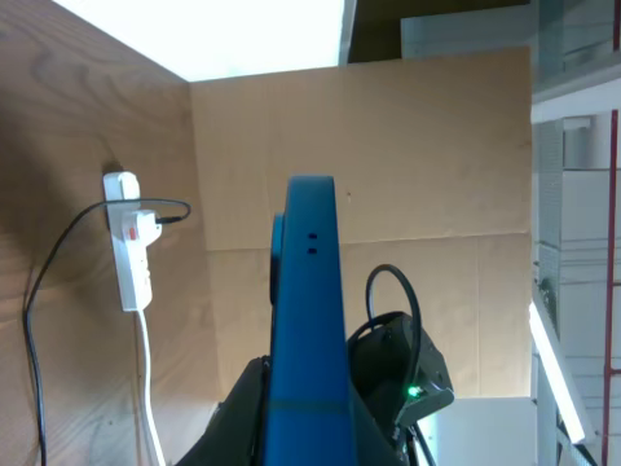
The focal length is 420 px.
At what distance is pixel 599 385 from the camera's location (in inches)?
118.57

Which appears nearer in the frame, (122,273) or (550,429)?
(122,273)

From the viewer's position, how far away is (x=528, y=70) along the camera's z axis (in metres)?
0.882

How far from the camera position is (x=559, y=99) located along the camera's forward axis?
2204 mm

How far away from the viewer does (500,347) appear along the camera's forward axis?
3.298 feet

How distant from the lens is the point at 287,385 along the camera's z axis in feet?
0.223

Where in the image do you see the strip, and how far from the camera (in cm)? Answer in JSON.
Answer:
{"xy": [128, 246], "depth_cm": 60.0}

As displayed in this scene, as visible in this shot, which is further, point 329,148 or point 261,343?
point 261,343

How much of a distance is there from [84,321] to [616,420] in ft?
12.272

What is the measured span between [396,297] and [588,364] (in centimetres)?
276.5

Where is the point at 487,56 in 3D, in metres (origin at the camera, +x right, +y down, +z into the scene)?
(0.371, -0.371, 0.889)

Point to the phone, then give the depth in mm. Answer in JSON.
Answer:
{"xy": [307, 311], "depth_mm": 80}

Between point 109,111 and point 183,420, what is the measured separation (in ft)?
1.941

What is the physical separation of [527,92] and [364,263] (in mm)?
507

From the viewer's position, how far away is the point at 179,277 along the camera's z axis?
85.9cm

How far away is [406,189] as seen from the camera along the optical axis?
0.964m

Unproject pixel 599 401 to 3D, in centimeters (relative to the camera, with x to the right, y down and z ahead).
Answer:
(206.9, 121.0, 303.2)

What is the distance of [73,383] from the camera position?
49.0cm

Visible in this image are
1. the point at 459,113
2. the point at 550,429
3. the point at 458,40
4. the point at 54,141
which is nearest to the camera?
the point at 54,141
